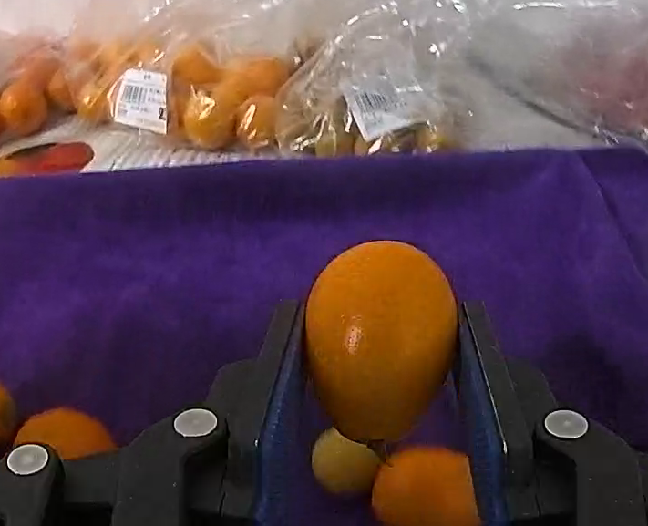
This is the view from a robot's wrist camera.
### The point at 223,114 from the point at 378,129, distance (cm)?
9.5 centimeters.

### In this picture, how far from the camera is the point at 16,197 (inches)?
10.7 inches.

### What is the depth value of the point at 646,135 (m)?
0.260 meters.

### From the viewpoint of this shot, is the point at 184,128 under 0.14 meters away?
Nope.

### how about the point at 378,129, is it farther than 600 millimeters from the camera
Nope.

